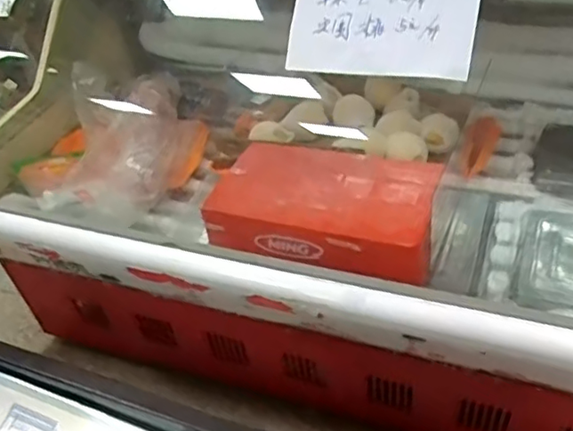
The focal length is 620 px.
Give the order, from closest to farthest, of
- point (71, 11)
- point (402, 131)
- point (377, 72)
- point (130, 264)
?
point (377, 72) → point (130, 264) → point (402, 131) → point (71, 11)

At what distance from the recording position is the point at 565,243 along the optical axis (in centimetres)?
114.5

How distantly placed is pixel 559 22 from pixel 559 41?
0.210 ft

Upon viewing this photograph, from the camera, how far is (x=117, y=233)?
46.43 inches

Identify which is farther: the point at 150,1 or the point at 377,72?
the point at 150,1

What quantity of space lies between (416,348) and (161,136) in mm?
776

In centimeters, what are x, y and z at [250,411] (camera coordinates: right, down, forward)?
(-8.6, 47.1, 147.6)

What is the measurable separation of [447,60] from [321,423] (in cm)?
92.4

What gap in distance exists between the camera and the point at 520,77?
148.9 centimetres

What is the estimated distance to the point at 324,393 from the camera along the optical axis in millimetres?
1419

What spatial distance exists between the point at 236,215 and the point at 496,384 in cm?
60.1

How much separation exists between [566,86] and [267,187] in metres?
0.812

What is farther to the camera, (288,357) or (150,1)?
(150,1)

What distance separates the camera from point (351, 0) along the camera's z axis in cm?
95.2

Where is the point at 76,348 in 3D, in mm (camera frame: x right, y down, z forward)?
(-580, 367, 1696)

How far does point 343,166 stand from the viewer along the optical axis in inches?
48.49

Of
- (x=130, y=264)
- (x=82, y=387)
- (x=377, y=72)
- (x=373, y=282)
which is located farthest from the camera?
(x=130, y=264)

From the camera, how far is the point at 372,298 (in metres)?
1.030

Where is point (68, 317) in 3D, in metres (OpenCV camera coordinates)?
(-0.543, 0.253, 1.528)

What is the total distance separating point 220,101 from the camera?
1581mm

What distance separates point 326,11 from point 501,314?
55.2 centimetres

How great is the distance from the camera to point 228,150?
1415 millimetres

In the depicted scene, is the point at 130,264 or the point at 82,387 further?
the point at 130,264
